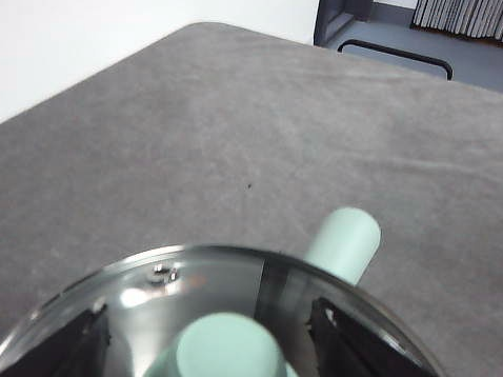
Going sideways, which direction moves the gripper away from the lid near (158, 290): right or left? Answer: Right
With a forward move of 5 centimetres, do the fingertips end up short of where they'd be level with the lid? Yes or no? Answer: Yes
